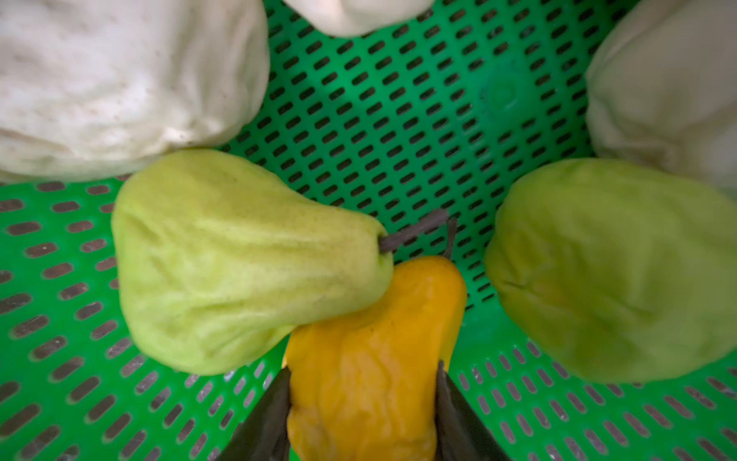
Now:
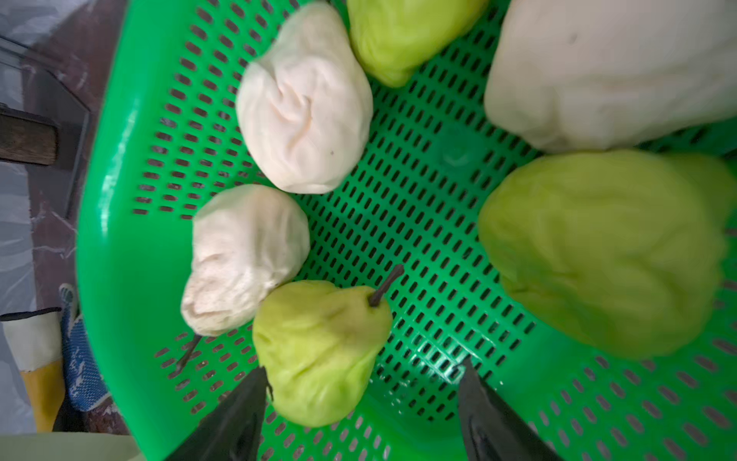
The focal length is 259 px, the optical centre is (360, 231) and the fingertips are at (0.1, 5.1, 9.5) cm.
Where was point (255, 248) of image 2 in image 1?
[175, 47]
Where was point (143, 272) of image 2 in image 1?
out of view
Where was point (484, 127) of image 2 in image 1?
[545, 86]
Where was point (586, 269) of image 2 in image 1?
[665, 315]
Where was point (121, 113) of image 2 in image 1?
out of view
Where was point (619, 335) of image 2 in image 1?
[625, 372]
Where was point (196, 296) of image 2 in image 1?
out of view
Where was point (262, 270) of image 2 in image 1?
[176, 102]
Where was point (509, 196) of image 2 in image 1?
[595, 189]
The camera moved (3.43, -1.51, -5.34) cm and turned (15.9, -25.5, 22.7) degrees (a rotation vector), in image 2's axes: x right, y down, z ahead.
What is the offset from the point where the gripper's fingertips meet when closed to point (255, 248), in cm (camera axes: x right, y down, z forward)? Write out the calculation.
In image 1: (175, 47)
Lens distortion: small, but non-square pixels can throw off triangulation
Estimated depth ≈ 14.2 cm
Right of the camera = (x − centre x) × depth / focal length = (255 − 360) × 14.2 / 259 = -5.8 cm
Down from the camera = (y − centre y) × depth / focal length = (248 − 231) × 14.2 / 259 = 0.9 cm
Offset = (right, down, depth) − fingertips = (-5.8, 0.9, 14.2) − (0.1, 5.1, 9.5) = (-5.9, -4.2, 4.7) cm
Is that point where the fingertips would close? no
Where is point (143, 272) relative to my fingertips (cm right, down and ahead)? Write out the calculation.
In image 1: out of view, so can't triangulate
Estimated depth ≈ 15.6 cm
Right of the camera ≈ -13.0 cm
Down from the camera ≈ 2.3 cm
Offset = (right, down, depth) − fingertips = (-13.0, 2.3, 15.6) − (0.1, 5.1, 9.5) = (-13.1, -2.8, 6.1) cm
Is that point where the fingertips would close? no
